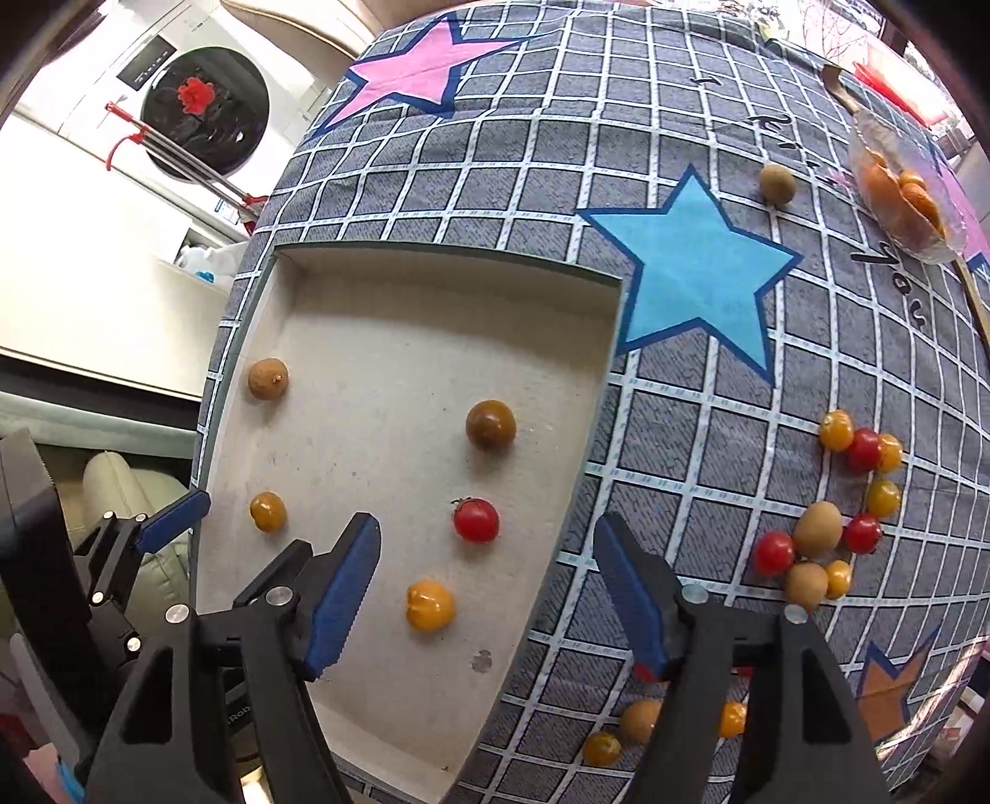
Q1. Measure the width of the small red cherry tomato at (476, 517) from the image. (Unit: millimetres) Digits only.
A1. 20

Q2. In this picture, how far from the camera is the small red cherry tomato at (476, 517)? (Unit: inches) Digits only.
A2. 6.2

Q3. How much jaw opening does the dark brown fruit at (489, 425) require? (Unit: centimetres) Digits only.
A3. 2.1

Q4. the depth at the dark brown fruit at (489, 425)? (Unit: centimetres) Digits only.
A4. 15.8

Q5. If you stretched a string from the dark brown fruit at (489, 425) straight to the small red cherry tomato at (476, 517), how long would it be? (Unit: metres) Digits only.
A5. 0.039

